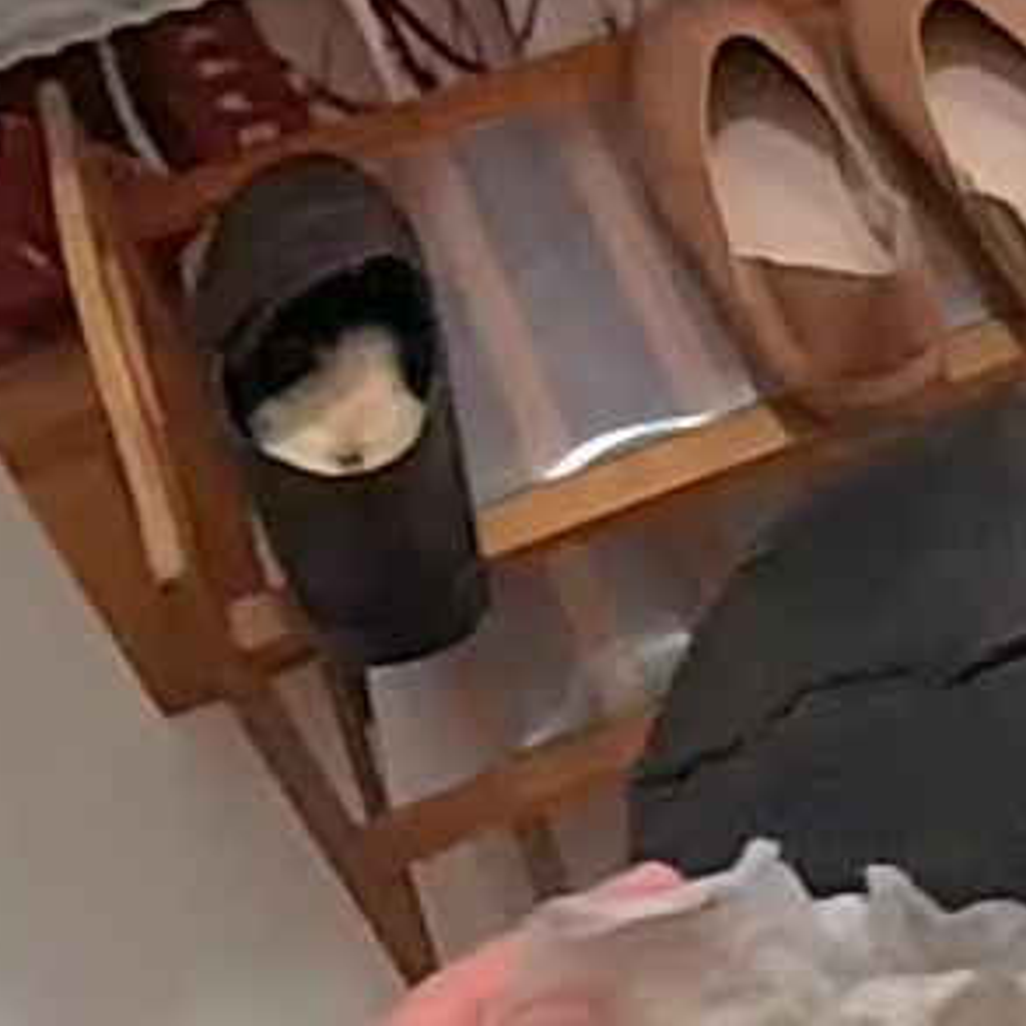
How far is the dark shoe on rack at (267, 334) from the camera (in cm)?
74.7
